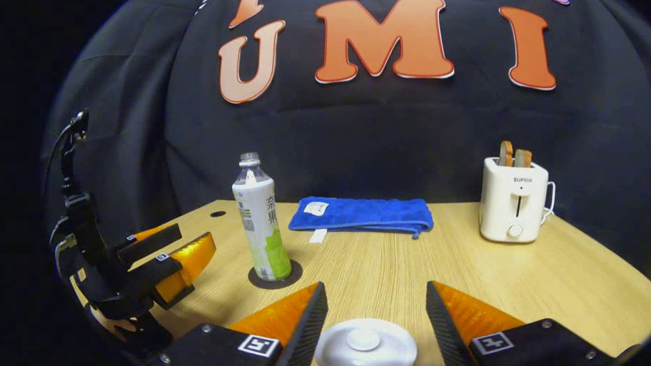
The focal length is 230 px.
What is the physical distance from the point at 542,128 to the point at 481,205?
1.187 ft

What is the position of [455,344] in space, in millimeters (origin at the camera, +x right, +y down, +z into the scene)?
(50, 80, 62)

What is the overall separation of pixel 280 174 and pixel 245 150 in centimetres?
17.0

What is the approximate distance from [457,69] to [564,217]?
68.3 cm

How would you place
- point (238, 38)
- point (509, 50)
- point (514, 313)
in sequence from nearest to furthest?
point (514, 313), point (509, 50), point (238, 38)

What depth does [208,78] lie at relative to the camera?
763mm

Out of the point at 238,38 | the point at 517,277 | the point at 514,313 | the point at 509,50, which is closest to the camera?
the point at 514,313

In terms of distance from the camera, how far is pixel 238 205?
0.33m

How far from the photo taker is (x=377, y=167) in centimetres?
64.7

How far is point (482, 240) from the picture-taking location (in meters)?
0.39

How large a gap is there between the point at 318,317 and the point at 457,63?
675mm

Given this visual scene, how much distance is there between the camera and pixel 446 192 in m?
0.61

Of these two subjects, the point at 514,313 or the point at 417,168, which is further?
the point at 417,168

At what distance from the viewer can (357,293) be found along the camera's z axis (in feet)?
0.98

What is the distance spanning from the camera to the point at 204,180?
908 millimetres

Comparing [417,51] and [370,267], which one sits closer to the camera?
[370,267]

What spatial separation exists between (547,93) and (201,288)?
1005 millimetres

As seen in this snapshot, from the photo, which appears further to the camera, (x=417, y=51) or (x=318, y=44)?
(x=318, y=44)

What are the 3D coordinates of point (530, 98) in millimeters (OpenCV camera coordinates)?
(565, -290, 413)

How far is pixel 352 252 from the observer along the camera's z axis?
435mm

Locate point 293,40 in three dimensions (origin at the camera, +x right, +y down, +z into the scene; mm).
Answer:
(-128, -508, 592)

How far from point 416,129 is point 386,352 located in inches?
23.06

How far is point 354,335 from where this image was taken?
147 millimetres
